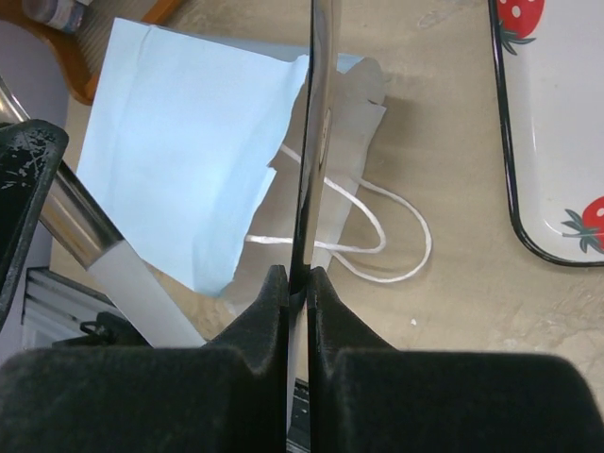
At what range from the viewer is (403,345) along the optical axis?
0.380 metres

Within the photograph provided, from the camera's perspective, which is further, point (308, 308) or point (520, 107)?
point (520, 107)

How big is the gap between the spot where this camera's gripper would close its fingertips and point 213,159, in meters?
0.228

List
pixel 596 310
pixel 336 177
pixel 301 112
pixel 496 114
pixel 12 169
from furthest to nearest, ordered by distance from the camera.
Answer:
pixel 336 177 → pixel 496 114 → pixel 596 310 → pixel 301 112 → pixel 12 169

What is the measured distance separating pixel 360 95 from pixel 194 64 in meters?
0.155

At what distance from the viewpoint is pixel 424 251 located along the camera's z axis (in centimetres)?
37.1

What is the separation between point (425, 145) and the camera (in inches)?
14.61

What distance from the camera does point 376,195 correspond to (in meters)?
0.393

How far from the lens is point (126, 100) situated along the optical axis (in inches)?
15.73

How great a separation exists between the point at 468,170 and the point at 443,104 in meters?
0.064

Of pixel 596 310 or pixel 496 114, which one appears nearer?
pixel 596 310

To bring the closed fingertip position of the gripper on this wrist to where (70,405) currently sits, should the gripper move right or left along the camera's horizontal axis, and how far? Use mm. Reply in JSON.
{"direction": "left", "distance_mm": 18}

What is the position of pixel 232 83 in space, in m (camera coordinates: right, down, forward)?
(-0.058, -0.119, 0.341)

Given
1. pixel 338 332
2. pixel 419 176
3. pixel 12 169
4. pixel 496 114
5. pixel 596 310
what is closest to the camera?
pixel 338 332

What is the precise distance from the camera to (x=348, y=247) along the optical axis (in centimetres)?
40.4

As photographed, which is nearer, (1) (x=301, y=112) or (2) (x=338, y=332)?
(2) (x=338, y=332)

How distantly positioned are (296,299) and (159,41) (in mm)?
355

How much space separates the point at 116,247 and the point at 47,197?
0.098 ft

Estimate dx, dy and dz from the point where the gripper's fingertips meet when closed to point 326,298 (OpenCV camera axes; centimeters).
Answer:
(0.7, 0.1, -4.1)

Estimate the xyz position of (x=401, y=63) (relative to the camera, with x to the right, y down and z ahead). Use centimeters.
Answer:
(9.3, -15.2, 38.2)

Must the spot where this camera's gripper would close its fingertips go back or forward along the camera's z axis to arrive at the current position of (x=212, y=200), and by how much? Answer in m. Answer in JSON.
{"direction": "forward", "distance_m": 0.202}

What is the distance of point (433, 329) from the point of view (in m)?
0.367

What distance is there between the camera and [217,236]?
0.332 metres

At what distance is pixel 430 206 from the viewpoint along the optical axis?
368 mm

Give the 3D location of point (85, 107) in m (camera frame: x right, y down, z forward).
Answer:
(-0.325, -0.179, 0.611)

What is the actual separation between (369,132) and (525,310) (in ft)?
0.684

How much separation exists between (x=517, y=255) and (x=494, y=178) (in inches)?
2.62
